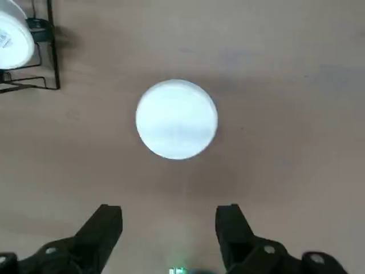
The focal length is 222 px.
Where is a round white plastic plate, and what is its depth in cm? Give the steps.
Position in the image: (176, 119)
Edges: (147, 90), (205, 148)
Span in the image = √((205 - 147)² + (148 - 90)²) = 82 px
Real span ≈ 17.5 cm
Depth = focal length × real span / span in the image = 222 × 17.5 / 82 = 47.4 cm
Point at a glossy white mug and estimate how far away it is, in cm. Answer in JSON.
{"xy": [14, 42], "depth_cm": 33.2}
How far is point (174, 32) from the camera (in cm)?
43.1
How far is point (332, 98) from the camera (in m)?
0.456
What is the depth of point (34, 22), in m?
0.383
